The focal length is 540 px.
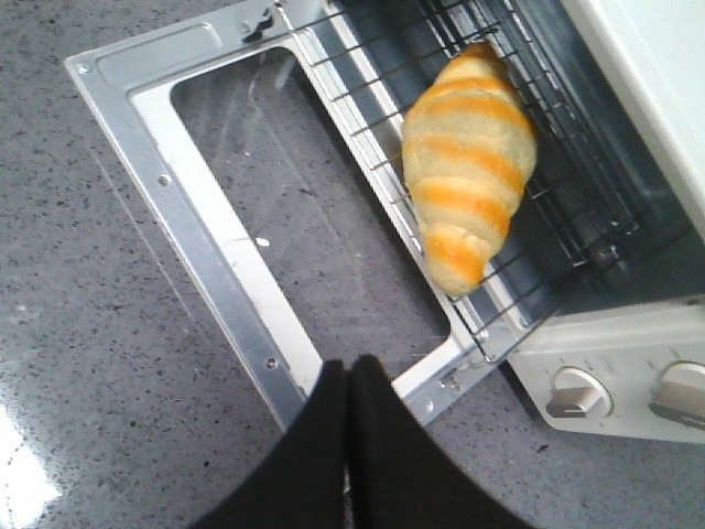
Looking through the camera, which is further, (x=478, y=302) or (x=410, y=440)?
(x=478, y=302)

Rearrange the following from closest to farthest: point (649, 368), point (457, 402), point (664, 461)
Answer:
point (649, 368) → point (457, 402) → point (664, 461)

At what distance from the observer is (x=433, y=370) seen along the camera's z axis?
0.341m

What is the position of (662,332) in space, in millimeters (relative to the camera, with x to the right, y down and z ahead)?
(152, 39, 266)

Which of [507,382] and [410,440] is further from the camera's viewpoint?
[507,382]

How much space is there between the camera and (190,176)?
31.1cm

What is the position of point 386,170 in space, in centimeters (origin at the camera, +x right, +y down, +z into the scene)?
(2.5, -5.4, 35.9)

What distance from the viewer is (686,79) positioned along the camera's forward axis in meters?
0.243

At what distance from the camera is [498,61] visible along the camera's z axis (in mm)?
326

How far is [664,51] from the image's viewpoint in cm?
24.0

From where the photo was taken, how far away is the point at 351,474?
94mm

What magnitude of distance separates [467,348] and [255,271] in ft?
0.479

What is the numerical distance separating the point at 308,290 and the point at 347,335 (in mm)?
40

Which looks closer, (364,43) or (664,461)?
(364,43)

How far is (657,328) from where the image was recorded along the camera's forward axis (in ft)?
0.880

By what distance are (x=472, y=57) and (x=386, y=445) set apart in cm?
29.0

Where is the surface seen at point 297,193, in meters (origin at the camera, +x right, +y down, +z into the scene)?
(-0.035, -0.040, 0.372)

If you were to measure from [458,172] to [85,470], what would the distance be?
24.9cm

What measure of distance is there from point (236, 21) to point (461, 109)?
0.154m

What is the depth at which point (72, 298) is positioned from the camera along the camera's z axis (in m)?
0.301

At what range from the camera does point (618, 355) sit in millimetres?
292

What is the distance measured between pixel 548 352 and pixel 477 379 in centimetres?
4.7

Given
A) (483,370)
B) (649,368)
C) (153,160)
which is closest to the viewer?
(649,368)
